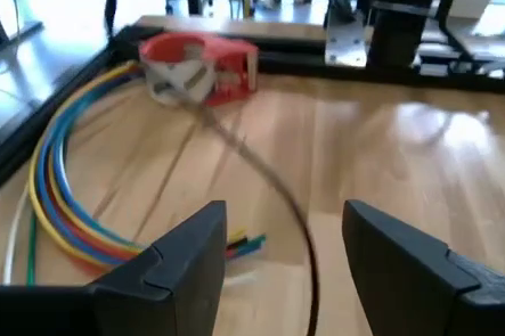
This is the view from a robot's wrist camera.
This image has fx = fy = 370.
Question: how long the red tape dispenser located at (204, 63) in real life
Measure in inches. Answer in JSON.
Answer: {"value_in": 4.9}

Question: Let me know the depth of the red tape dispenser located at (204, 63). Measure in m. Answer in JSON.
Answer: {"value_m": 0.405}

